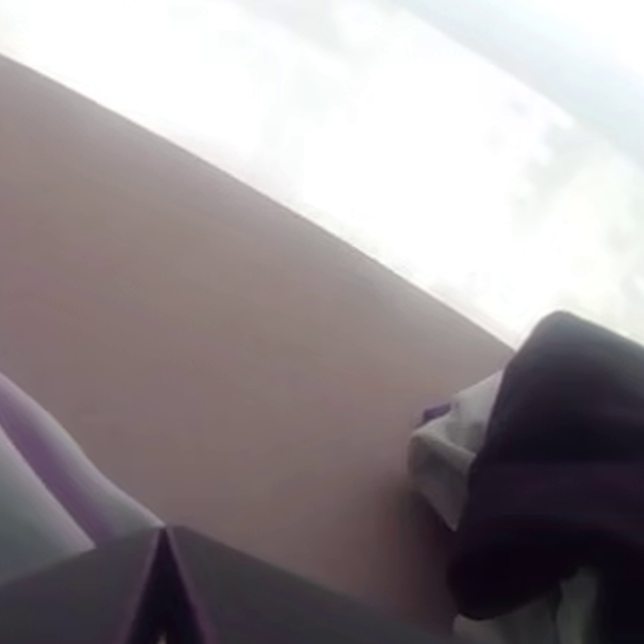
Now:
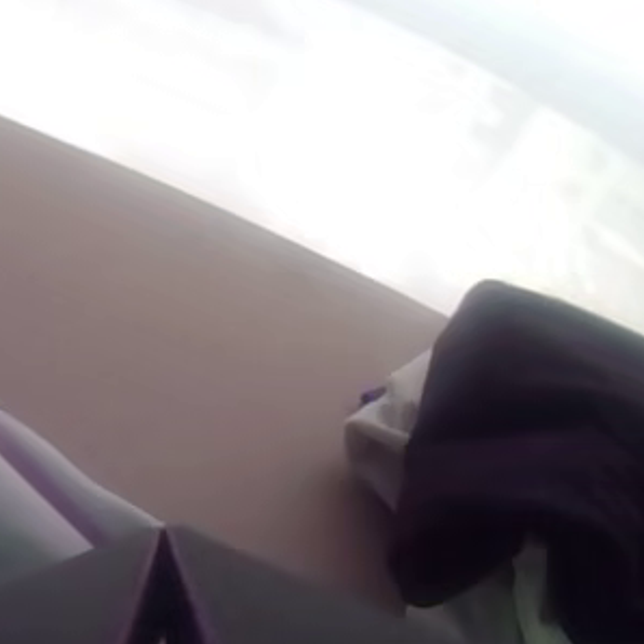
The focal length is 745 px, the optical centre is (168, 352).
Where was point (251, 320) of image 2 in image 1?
[324, 327]
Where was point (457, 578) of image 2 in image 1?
[509, 596]
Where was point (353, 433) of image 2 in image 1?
[417, 447]
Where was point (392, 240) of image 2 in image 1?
[455, 266]
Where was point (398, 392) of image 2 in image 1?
[464, 411]
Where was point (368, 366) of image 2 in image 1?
[430, 383]
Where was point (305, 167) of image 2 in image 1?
[379, 184]
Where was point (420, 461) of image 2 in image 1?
[484, 480]
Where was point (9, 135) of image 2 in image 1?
[98, 118]
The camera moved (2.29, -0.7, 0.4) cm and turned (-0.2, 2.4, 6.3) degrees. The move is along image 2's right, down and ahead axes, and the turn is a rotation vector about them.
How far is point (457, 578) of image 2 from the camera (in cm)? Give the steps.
In image 1: (509, 596)
Lens distortion: too large to triangulate
Depth by eye ~ 26.1 cm
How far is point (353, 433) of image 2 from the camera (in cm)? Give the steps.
In image 1: (417, 447)
Lens distortion: too large to triangulate
Depth by eye ~ 35.6 cm
